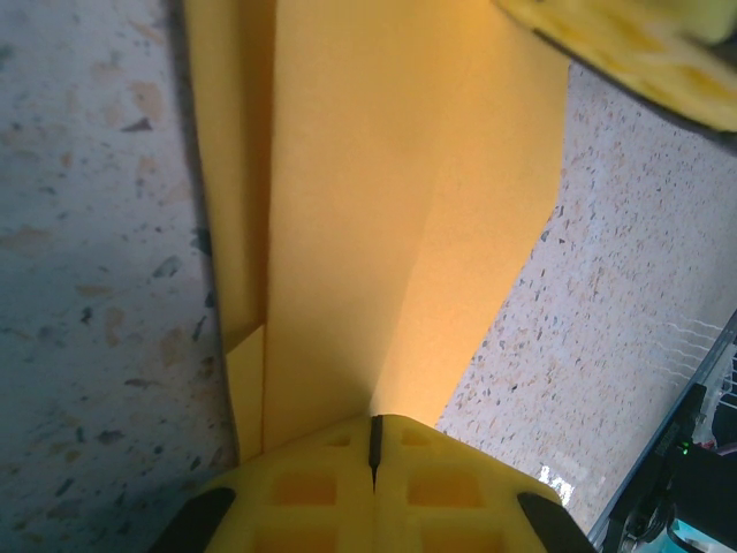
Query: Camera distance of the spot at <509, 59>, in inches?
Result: Roughly 3.5in.
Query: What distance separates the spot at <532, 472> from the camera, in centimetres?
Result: Roughly 17.6cm.
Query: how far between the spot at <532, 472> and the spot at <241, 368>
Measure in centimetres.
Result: Roughly 15.2cm.
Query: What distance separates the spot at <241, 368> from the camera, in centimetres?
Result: Roughly 6.7cm.
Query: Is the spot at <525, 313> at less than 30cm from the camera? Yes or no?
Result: Yes.
